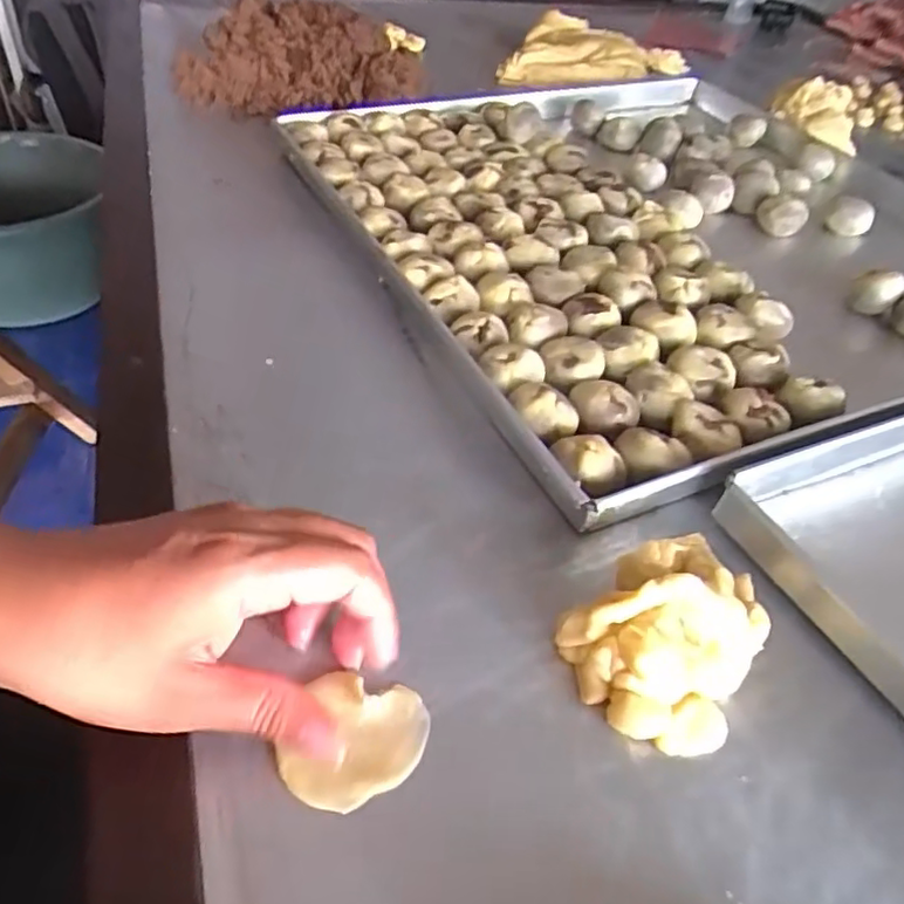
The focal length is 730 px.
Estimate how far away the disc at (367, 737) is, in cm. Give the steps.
Endpoints: (274, 746), (426, 746)
True size ≈ 5.8 cm
Size in the image = 426 − 274 = 152 px
Depth = focal length × true size / size in the image = 730 × 5.8 / 152 = 27.9 cm
